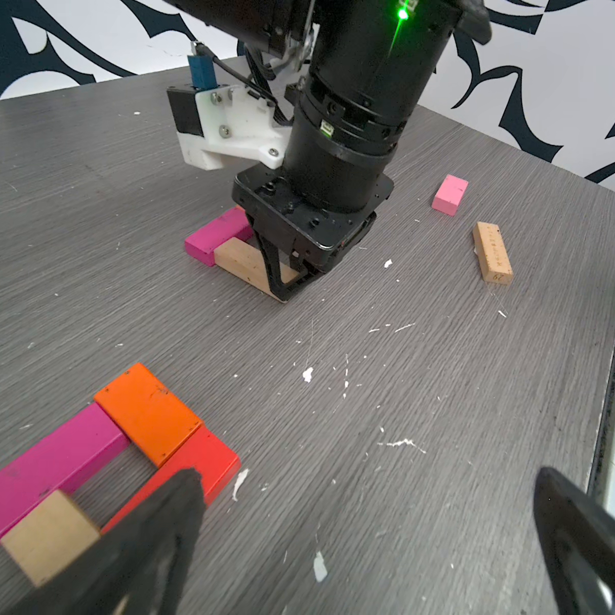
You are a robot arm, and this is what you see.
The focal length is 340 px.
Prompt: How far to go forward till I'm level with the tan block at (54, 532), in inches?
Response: 1.3

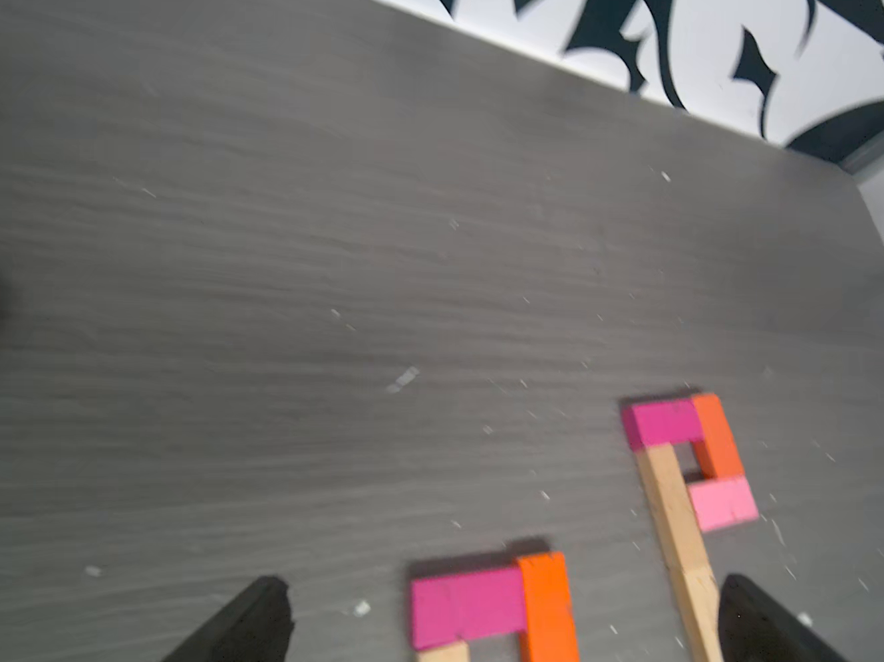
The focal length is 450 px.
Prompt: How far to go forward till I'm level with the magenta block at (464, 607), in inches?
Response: 3.4

